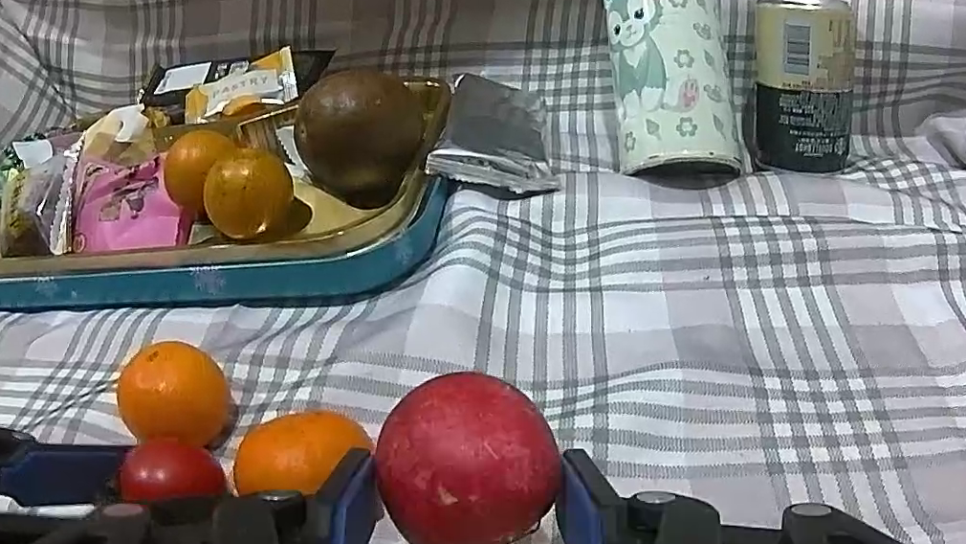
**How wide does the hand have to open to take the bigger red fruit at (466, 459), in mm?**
36 millimeters

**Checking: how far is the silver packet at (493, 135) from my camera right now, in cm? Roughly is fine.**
37 centimeters

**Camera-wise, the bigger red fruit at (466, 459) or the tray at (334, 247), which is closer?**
The bigger red fruit

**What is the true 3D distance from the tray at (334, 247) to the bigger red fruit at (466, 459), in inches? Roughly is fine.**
7 inches

